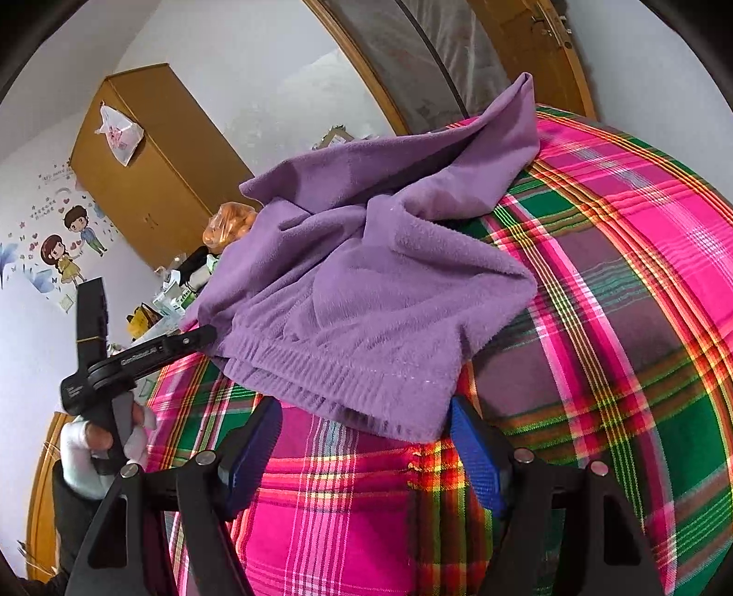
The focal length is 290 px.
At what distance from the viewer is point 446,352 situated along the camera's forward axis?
12.1 centimetres

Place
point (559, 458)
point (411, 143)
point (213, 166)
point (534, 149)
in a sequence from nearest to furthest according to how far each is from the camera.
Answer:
point (559, 458) < point (411, 143) < point (534, 149) < point (213, 166)

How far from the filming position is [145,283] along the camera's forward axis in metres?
1.557

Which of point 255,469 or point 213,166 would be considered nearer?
point 255,469

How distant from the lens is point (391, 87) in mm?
1441

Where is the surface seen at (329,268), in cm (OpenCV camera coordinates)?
(-2.6, -2.1, 20.0)

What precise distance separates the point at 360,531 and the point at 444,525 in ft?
0.126

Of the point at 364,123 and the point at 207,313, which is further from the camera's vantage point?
the point at 364,123

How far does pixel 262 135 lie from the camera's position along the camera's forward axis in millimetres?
1522

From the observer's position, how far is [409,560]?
2.99 inches

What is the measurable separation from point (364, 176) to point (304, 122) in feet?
5.216

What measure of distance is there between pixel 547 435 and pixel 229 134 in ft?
6.799

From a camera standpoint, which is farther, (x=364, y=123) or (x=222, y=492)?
(x=364, y=123)

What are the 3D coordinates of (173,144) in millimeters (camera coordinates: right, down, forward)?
(-1039, -871, 1121)

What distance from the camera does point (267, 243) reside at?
221mm

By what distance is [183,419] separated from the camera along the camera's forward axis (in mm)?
232

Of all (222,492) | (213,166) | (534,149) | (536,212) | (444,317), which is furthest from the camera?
(213,166)

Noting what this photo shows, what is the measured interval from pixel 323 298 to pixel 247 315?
90 millimetres

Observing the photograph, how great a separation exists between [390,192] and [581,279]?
0.185 metres

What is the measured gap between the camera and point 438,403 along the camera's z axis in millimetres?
111

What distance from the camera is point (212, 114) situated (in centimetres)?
139.8

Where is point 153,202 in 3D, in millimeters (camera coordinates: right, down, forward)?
(-1217, -584, 1241)

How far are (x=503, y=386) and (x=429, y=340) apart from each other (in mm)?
42
